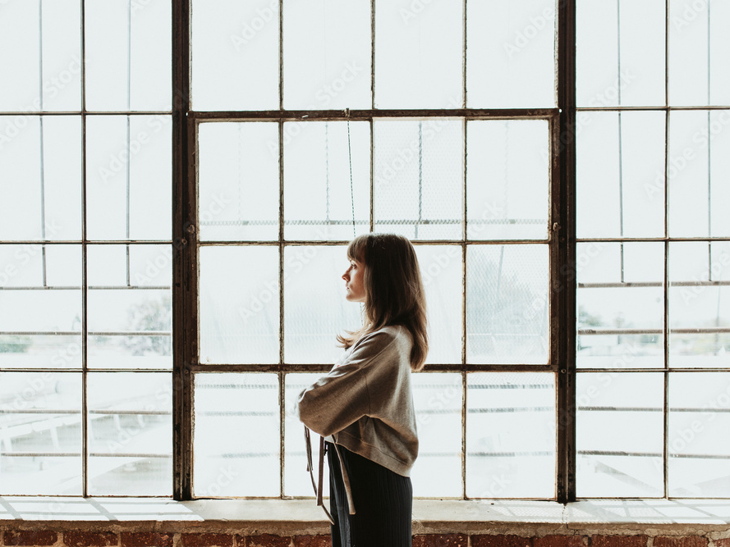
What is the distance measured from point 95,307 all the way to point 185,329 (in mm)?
365

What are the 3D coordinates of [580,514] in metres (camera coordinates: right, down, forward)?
(0.78, 0.87, 1.88)

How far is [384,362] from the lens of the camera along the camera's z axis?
1343 millimetres

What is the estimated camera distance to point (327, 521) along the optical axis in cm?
184

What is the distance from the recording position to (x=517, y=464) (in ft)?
6.54

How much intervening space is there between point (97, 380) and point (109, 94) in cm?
112

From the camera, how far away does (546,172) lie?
1.99 meters

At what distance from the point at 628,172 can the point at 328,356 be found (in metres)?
1.34

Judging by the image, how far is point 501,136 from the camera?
200 centimetres

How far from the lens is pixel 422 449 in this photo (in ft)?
6.56

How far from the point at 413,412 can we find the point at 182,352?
102cm

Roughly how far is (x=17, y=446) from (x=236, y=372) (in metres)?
0.90

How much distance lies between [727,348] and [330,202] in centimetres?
161

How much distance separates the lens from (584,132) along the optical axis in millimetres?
2000

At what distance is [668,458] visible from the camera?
1.99m

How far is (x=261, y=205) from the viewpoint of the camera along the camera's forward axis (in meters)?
2.01

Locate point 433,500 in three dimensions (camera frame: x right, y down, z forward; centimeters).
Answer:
(26, 86, 198)

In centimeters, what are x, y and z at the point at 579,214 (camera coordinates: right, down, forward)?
(82, -23, 199)
